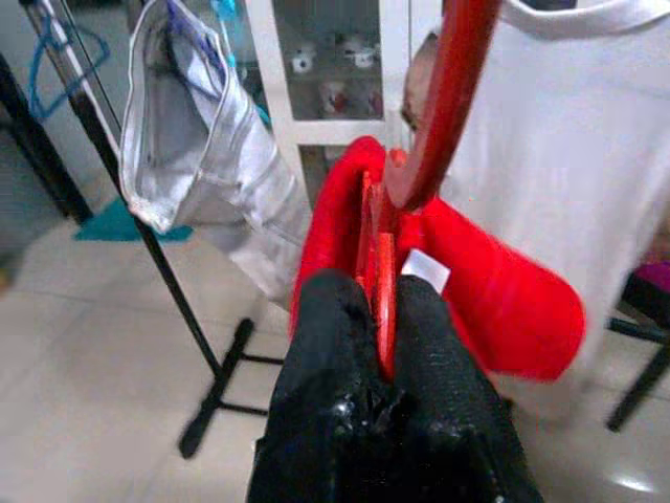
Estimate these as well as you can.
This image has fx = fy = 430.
Which sits further from the lens, pixel (281,169) or pixel (218,393)? -> pixel (218,393)
Depth estimate for pixel (616,72), please. [cm] -> 38.4
Find the depth of pixel (95,478). [cm] -> 86.4
how far away is pixel (601,174) from the camera in this shot
[cm] -> 43.6
